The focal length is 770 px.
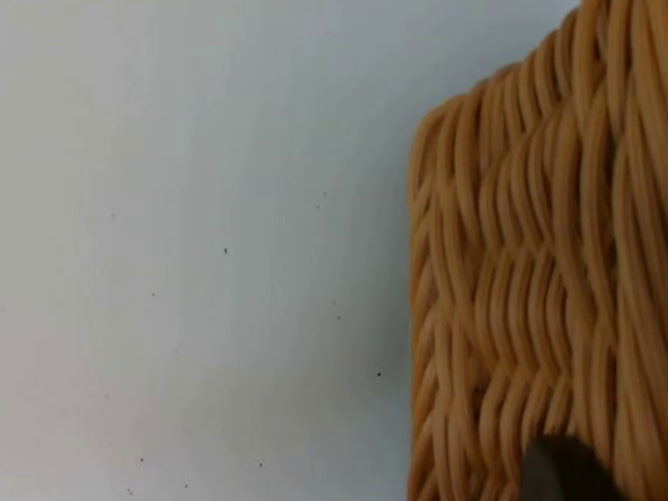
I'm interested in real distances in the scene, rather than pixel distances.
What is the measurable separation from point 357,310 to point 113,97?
118 millimetres

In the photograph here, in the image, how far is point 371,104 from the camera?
0.284m

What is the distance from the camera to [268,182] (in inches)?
9.86

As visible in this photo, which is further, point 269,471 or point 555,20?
point 555,20

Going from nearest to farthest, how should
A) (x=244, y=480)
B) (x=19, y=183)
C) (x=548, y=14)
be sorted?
(x=19, y=183), (x=244, y=480), (x=548, y=14)

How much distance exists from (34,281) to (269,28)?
110mm

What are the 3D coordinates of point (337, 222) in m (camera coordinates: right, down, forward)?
(0.001, -0.010, 0.273)

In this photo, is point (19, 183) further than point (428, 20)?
No

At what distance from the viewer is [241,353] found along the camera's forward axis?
0.806ft

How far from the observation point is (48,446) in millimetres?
201

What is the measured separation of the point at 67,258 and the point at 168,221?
33mm

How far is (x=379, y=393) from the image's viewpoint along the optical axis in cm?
29.5

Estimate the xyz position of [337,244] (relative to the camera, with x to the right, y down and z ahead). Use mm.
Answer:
(1, -2, 274)

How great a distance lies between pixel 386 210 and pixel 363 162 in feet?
0.070

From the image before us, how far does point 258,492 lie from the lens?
0.832 ft

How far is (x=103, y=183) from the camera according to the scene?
0.686ft

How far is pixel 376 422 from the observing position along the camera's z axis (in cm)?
29.4

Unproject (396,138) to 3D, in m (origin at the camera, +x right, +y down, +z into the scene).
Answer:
(0.024, -0.043, 0.294)

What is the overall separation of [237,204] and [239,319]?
0.037 m

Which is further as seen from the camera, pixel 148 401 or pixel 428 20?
pixel 428 20

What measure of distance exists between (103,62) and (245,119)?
5.0 cm

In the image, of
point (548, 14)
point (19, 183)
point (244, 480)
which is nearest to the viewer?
point (19, 183)

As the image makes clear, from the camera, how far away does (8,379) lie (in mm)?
192
